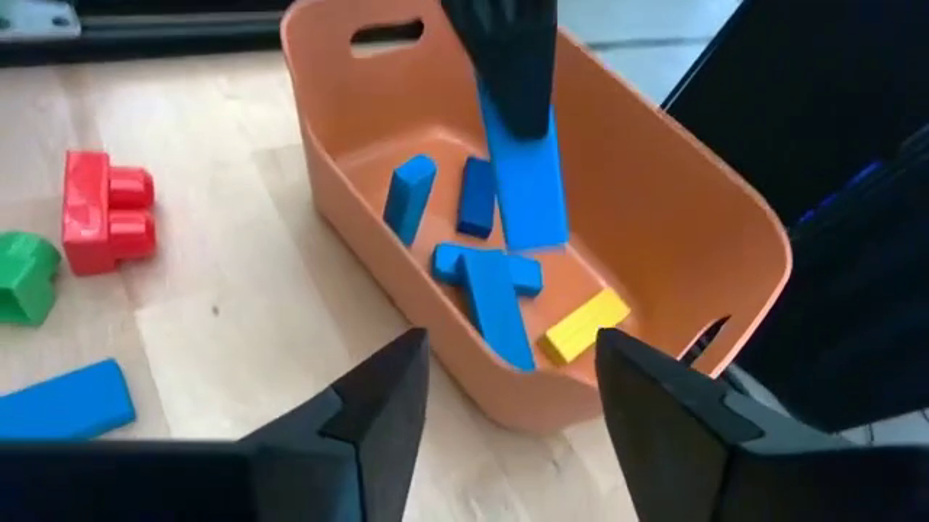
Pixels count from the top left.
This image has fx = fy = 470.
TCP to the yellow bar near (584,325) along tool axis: 18.6 cm.
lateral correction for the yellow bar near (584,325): Right by 6.7 cm.
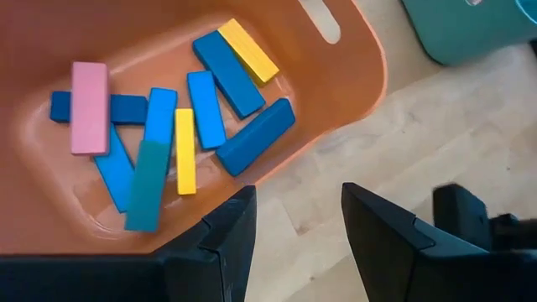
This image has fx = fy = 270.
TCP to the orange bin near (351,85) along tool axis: 13.1 cm.
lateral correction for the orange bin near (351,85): Right by 5.6 cm.
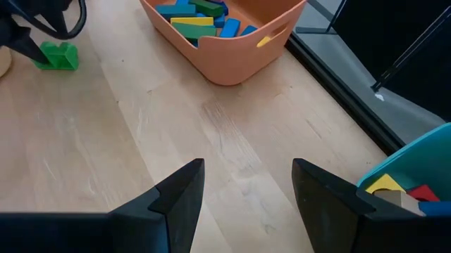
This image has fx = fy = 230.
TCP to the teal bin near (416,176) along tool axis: 14.7 cm.
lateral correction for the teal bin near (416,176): Right by 22.3 cm.
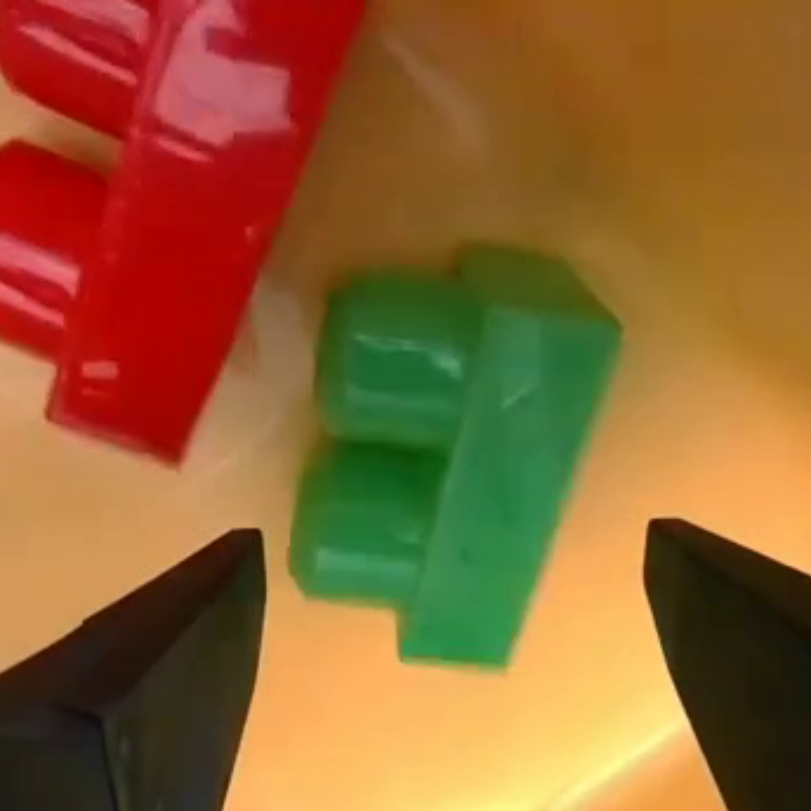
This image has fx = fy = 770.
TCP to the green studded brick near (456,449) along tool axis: 0.7 cm.
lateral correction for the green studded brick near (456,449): Right by 0.2 cm.
